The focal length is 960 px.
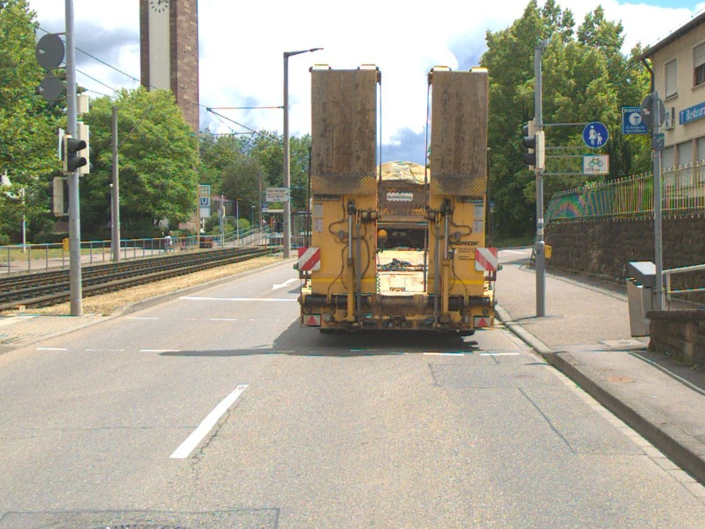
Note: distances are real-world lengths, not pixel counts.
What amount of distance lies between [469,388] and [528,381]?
746mm

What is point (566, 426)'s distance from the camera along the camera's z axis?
7.56 m

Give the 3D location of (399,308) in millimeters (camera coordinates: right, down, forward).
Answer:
(603, 537, 12314)

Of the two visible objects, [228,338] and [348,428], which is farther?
[228,338]

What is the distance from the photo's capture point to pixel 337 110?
11806 mm

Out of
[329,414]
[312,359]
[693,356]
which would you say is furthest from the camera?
[312,359]

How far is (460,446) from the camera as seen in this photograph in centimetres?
686

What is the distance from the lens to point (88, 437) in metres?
7.32

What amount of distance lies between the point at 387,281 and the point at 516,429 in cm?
546

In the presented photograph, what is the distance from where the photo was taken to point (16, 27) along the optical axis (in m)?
37.8

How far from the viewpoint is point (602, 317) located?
597 inches

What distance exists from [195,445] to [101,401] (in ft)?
6.96

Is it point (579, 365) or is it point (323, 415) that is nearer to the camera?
point (323, 415)

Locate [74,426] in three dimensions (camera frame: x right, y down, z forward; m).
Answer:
(-2.16, 1.20, 7.64)

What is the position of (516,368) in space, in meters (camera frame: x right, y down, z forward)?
(1.84, 1.11, 10.74)

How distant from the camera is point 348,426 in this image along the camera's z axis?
7573mm

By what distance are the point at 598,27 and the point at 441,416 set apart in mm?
55373

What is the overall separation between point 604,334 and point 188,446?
7.90 metres

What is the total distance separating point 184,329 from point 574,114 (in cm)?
4510

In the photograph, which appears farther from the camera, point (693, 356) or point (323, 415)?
point (693, 356)

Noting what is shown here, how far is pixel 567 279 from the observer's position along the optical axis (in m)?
24.1

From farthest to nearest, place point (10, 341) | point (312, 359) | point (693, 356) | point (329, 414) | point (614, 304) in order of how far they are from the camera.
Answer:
point (614, 304), point (10, 341), point (312, 359), point (693, 356), point (329, 414)

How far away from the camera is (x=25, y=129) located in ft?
128
